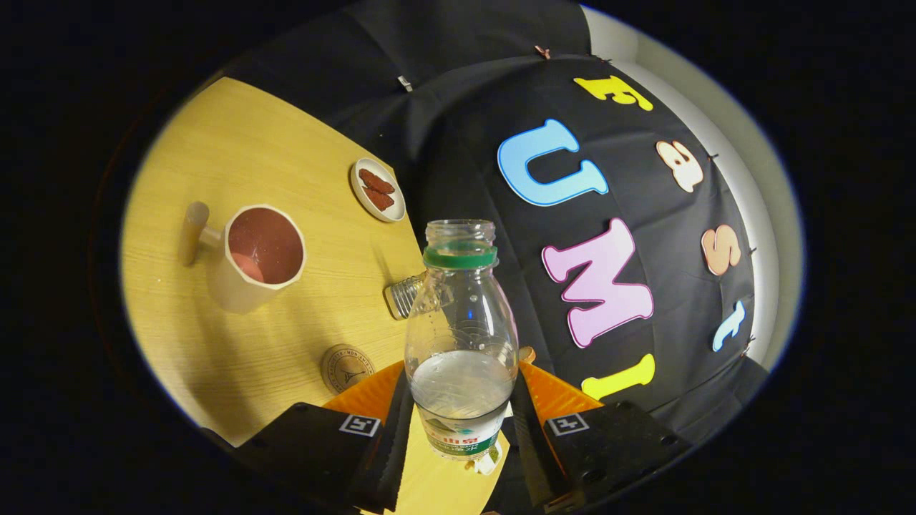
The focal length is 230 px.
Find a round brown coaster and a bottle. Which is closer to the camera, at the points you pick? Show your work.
Round brown coaster: pixel (348, 362), depth ≈ 29.7 cm
Bottle: pixel (462, 337), depth ≈ 9.8 cm
Depths: 9.8 < 29.7
Answer: bottle
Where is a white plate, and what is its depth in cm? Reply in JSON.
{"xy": [392, 213], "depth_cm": 62.9}
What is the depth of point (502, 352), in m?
0.102
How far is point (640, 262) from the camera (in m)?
0.554
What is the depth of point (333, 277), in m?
0.364
